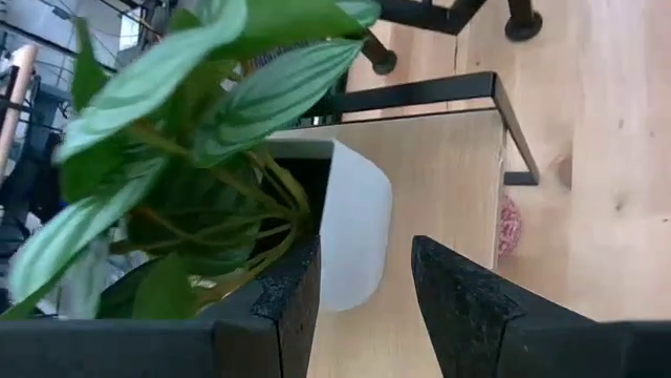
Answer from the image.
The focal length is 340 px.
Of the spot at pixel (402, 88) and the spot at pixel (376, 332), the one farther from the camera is the spot at pixel (376, 332).
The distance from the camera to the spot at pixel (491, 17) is 32cm.
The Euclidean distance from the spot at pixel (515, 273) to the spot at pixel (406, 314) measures 15cm.
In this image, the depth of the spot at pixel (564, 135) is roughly 26cm.
